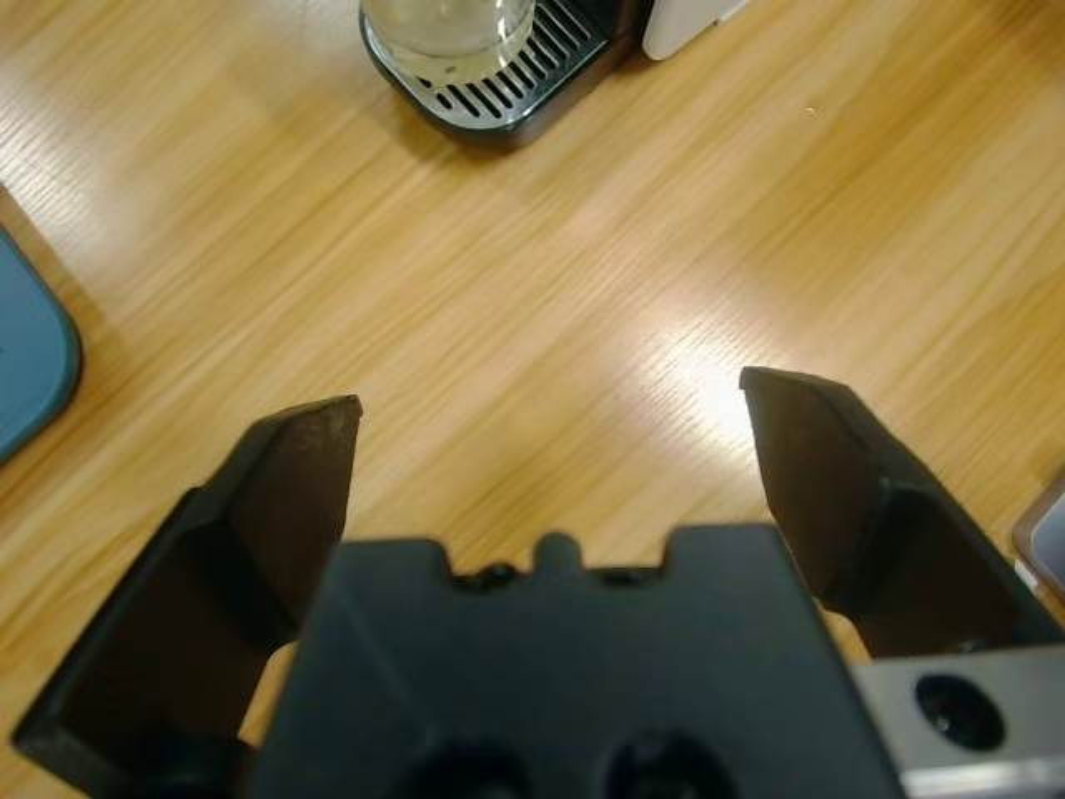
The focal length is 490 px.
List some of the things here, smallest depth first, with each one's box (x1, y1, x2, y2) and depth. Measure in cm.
1. blue tray: [0, 231, 82, 463]; 19.5 cm
2. black coffee machine: [361, 0, 746, 150]; 19.7 cm

